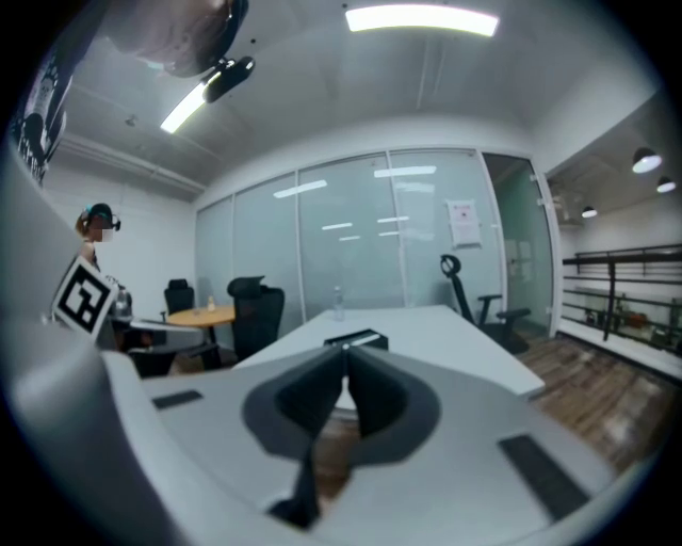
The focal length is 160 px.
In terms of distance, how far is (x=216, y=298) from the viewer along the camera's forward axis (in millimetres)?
2144

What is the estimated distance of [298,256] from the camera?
5.805 feet

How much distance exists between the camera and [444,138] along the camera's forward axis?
1.376 m

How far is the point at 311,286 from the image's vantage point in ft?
5.698

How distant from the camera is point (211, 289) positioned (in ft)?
7.163

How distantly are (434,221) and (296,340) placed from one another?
5.140 ft

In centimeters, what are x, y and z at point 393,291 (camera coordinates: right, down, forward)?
(49.0, 20.8, 152.4)

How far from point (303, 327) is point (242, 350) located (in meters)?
0.548

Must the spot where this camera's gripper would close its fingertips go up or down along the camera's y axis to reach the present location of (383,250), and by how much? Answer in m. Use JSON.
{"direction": "up", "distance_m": 0.256}

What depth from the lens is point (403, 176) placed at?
1.501 meters

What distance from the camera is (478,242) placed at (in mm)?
1313

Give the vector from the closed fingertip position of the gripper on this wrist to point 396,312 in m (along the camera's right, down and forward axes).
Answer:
(0.394, 0.257, 1.007)

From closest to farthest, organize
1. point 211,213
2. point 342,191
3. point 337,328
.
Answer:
1. point 337,328
2. point 342,191
3. point 211,213

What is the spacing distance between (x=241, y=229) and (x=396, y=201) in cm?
205.7

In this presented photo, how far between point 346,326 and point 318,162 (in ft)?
6.083

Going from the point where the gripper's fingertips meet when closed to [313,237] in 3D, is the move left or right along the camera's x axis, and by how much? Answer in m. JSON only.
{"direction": "left", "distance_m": 0.325}

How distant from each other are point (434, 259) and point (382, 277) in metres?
0.543

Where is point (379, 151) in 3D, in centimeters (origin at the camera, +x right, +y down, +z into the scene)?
(40.7, -133.8, 154.6)

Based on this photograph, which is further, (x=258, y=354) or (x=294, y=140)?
(x=294, y=140)

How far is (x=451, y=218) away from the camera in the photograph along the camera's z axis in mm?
1381

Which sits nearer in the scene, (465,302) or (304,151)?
(465,302)

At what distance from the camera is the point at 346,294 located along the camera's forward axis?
163.9 cm

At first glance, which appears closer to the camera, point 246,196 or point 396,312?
point 396,312

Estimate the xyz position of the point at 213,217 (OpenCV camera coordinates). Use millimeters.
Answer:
(-2200, -905, 2200)

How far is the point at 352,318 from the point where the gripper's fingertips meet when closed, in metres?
1.036

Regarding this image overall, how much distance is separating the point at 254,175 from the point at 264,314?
213.7 cm

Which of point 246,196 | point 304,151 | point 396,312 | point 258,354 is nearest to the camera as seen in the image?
point 258,354
